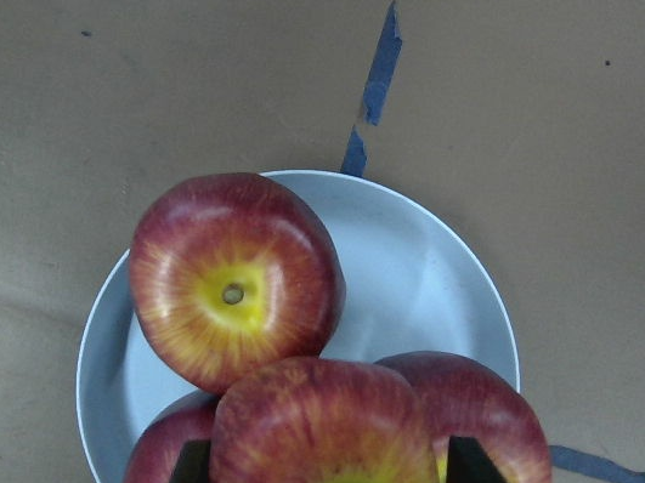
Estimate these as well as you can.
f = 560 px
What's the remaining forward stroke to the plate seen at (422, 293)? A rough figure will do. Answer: 3 in
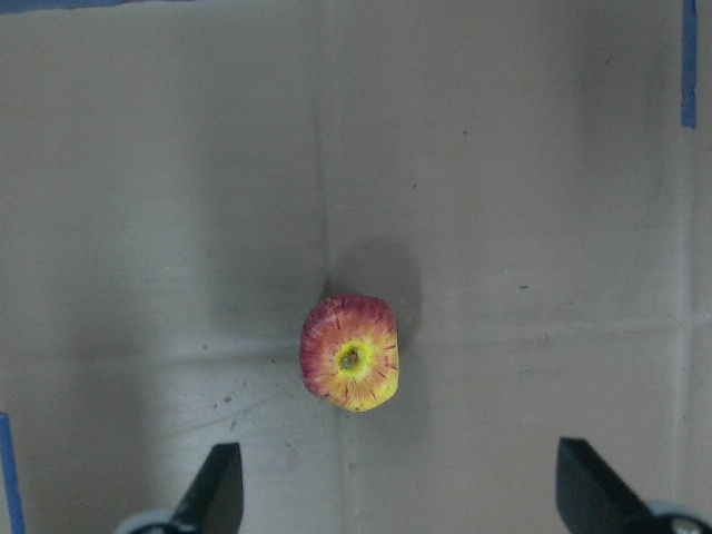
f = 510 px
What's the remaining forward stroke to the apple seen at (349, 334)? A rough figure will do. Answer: 5 in
